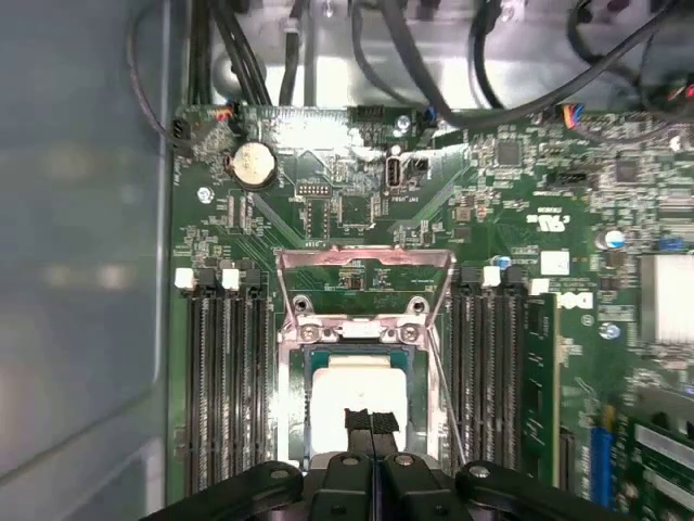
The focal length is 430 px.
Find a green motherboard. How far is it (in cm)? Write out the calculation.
Position in the image: (401, 241)
Edges: (170, 304), (663, 304)
Size in the image = 663 − 170 = 493 px
Physical size ≈ 23.3 cm
Depth = focal length × physical size / size in the image = 430 × 23.3 / 493 = 20.3 cm
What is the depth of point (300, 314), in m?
0.205
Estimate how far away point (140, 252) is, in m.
0.183
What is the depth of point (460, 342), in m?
0.206
